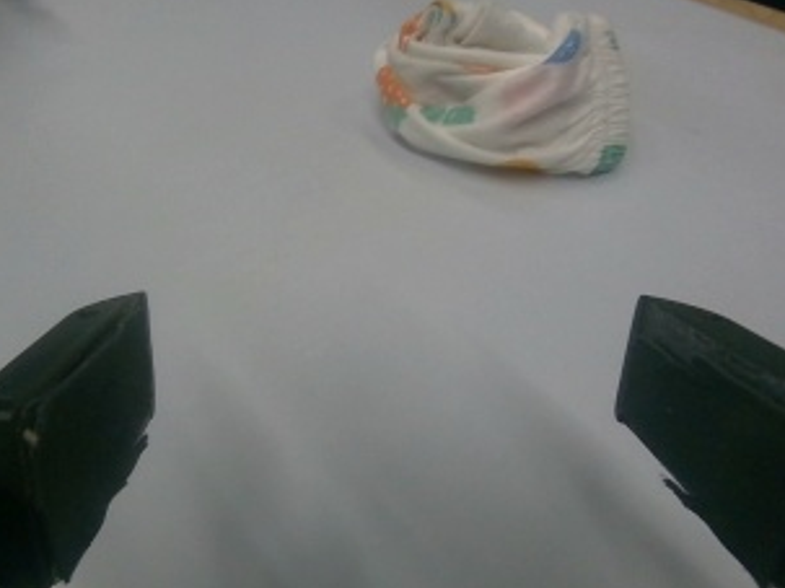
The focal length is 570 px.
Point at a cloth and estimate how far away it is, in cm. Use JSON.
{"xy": [501, 89], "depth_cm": 21.4}
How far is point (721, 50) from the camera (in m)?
0.319
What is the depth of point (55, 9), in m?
0.335
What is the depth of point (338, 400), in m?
0.162
